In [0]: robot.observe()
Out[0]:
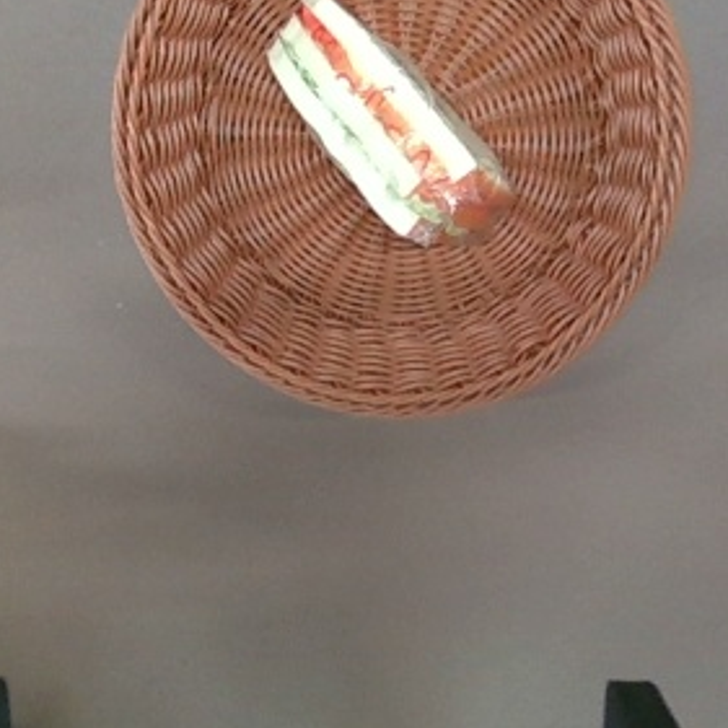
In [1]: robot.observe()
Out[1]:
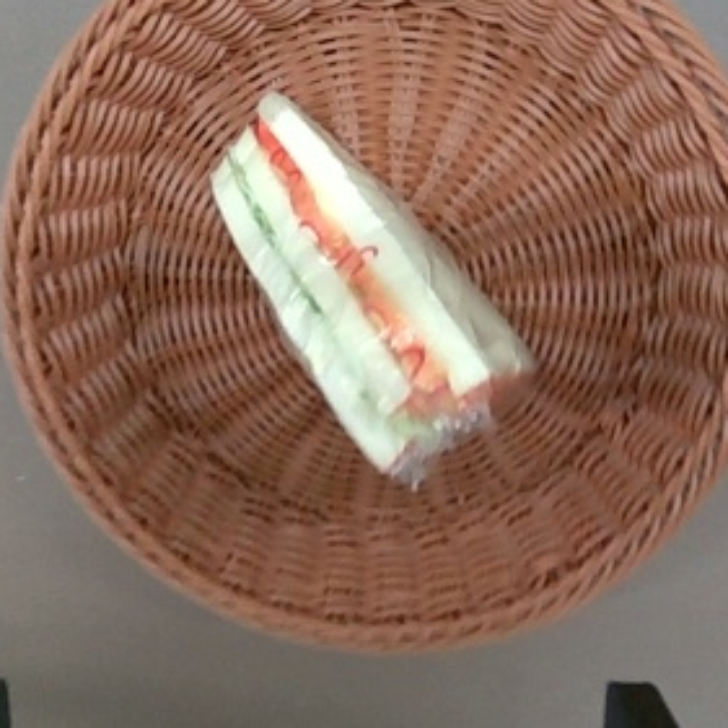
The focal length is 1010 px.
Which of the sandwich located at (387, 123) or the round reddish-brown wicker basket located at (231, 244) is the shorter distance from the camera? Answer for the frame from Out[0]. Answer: The sandwich
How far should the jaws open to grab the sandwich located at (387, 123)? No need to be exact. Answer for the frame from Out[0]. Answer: 6 cm
